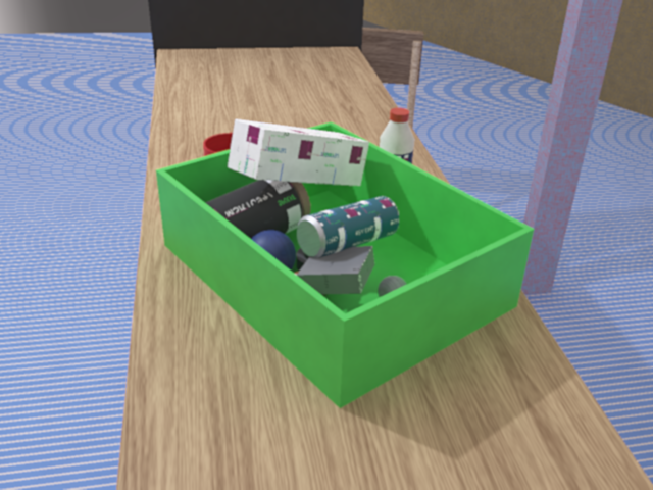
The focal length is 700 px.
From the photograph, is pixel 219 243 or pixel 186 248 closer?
pixel 219 243

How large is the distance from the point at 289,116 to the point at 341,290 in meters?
0.707

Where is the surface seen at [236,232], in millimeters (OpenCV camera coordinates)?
(-105, -15, 823)

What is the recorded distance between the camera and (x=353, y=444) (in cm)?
71.2

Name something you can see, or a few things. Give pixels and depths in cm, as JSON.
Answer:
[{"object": "box", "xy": [340, 271], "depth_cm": 80.2}, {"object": "can", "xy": [347, 227], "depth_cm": 84.7}]

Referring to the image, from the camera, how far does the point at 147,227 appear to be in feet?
3.465

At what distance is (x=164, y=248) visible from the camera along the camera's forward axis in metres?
1.008

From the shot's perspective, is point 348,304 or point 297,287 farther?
point 348,304

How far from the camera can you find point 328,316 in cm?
71.1

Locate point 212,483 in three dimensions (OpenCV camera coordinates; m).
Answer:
(-0.108, 0.226, 0.669)

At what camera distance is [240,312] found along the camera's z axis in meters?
0.880

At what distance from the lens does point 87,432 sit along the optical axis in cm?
195.5

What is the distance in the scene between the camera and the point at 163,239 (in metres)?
1.010

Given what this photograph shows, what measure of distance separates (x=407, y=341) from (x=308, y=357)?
4.39 inches

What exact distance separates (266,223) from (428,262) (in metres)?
0.234

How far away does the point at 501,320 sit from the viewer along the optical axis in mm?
888

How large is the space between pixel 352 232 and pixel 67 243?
2.159 meters

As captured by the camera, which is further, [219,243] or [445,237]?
[445,237]
